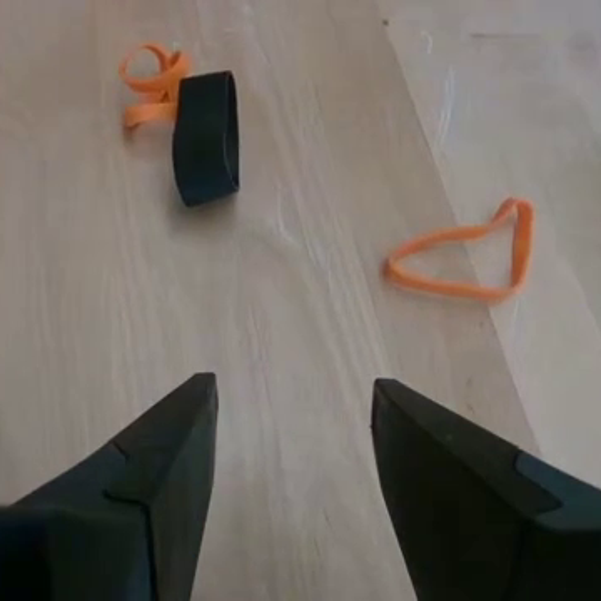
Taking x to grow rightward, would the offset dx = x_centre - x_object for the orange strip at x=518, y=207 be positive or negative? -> Negative
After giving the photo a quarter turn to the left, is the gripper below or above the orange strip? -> Below
